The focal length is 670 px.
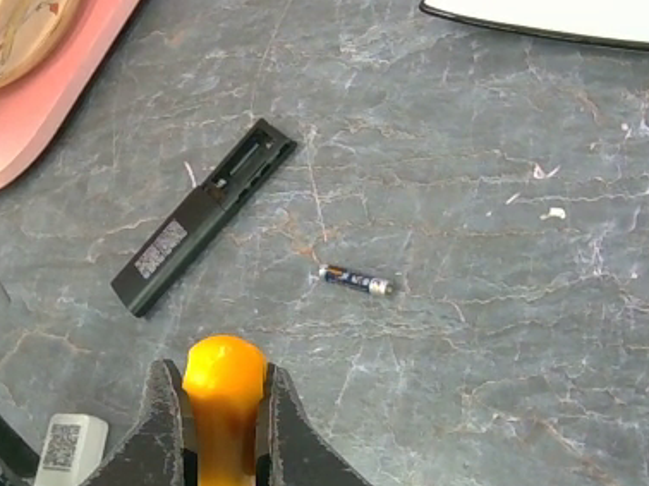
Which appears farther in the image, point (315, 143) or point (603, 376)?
point (315, 143)

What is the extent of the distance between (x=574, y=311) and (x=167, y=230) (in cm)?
24.6

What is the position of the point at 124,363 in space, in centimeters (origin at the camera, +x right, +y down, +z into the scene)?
(-12.9, 7.7, 41.8)

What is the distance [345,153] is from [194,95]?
0.508 ft

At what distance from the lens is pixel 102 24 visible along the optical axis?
56.2cm

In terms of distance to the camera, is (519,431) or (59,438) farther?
(59,438)

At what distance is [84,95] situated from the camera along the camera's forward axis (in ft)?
1.90

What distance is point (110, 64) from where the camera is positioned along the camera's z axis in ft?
1.90

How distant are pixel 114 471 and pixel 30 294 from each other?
451 millimetres

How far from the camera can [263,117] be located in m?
0.46

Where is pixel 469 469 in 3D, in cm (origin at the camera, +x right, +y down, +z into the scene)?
(6.3, 10.0, 29.7)

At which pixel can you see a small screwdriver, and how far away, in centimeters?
[222, 455], 12.8 centimeters

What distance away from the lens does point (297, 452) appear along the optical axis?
0.329ft

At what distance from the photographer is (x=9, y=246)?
1.753 ft

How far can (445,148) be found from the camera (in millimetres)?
381

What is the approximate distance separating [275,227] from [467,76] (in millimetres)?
138

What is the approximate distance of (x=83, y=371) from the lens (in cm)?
43.1
